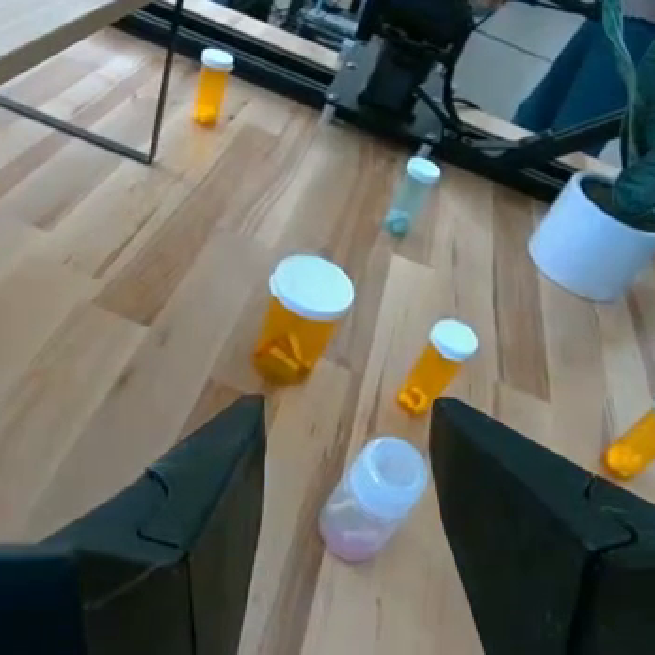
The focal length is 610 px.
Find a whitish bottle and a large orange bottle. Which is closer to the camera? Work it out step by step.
Whitish bottle: pixel (373, 499), depth: about 26.2 cm
Large orange bottle: pixel (303, 317), depth: about 32.3 cm
Comparison: 26.2 < 32.3
Answer: whitish bottle
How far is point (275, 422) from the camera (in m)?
0.340
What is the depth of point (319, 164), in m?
0.561
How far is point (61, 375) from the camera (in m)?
0.319
